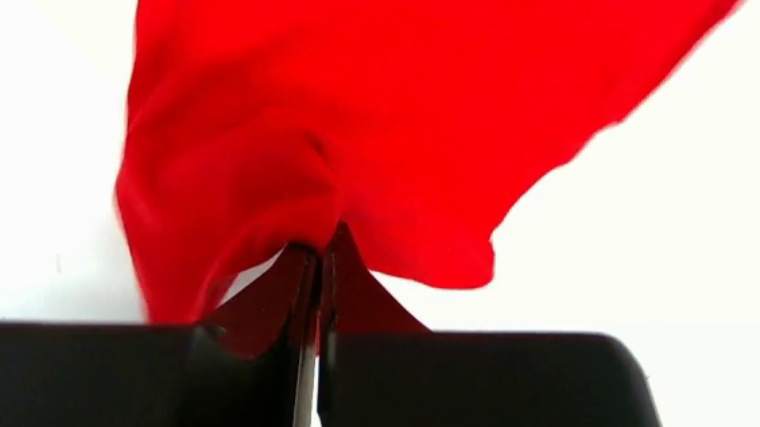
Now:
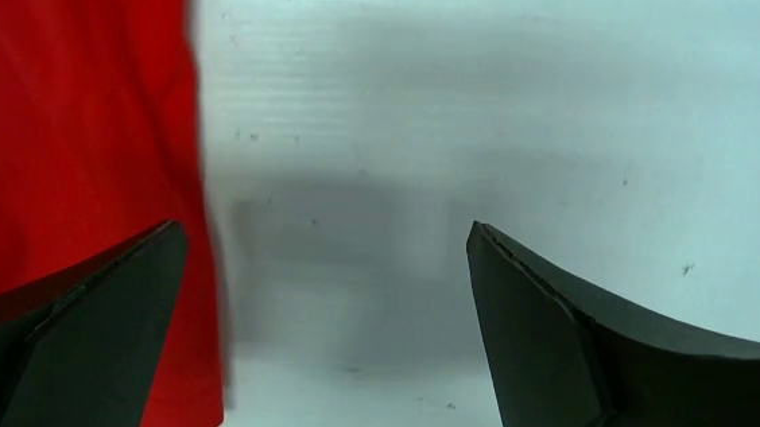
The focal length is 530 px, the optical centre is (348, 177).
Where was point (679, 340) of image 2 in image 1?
on the gripper
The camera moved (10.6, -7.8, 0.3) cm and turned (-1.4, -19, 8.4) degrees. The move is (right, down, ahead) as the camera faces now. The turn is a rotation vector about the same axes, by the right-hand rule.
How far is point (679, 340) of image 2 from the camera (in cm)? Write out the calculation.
Same point in image 1: it moves with the camera, so can't triangulate
Estimated depth ≈ 7.1 cm
